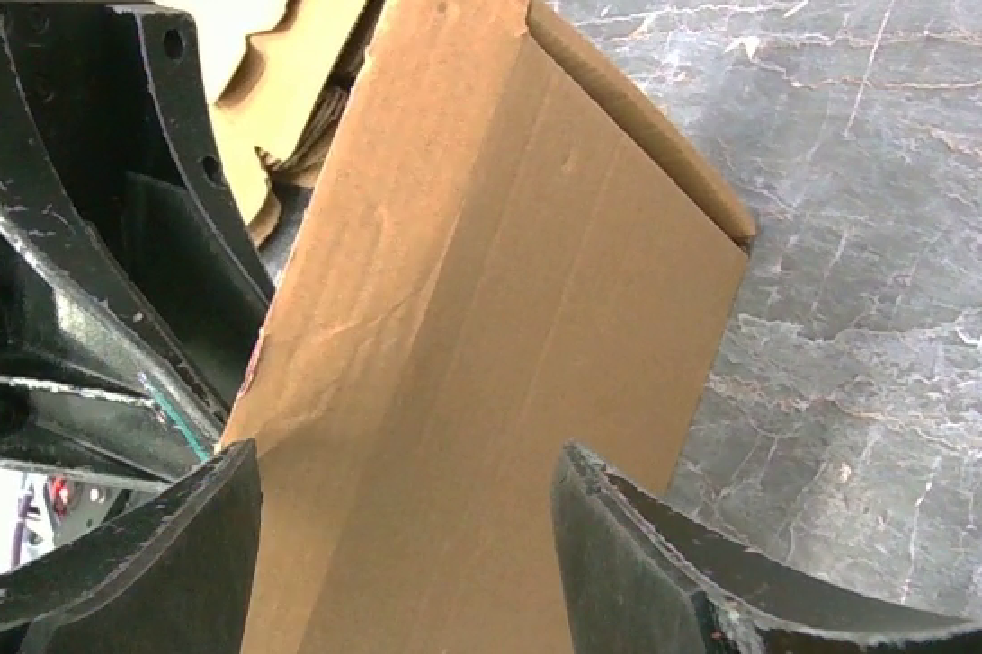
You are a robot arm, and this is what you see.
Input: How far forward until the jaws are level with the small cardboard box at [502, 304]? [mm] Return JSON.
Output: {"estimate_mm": 43}
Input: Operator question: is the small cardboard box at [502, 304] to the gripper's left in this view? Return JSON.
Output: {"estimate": false}
